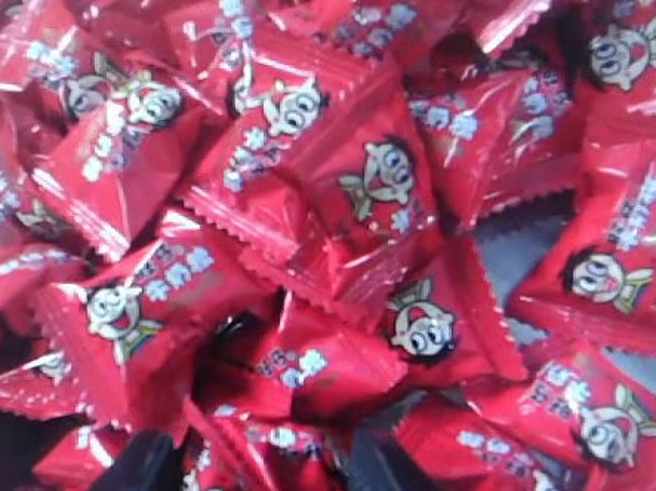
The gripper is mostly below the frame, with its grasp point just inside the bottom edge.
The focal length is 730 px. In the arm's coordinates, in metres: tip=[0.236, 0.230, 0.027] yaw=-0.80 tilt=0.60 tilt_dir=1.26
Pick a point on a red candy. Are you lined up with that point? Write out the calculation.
Red candy: at (647, 459)
Going straight down, the gripper lands at: (277, 477)
Error right in the image ≈ 0.061 m
Error up in the image ≈ 0.004 m
Image right, in the arm's axes = (cos(yaw), sin(yaw)) = (cos(-0.80), sin(-0.80)) = (0.697, -0.717)
Image up, in the arm's axes = (-sin(yaw), cos(yaw)) = (0.717, 0.697)
Move = error right · image right + error up · image up = 0.061 · (0.697, -0.717) + 0.004 · (0.717, 0.697) = (0.045, -0.041) m
Target = tip + move = (0.236, 0.230) + (0.045, -0.041) = (0.281, 0.189) m
Length of the move = √(0.045² + (-0.041)²) = 0.061 m
Lined up (within 0.02 m)? 0.061 ≥ 0.02, so no
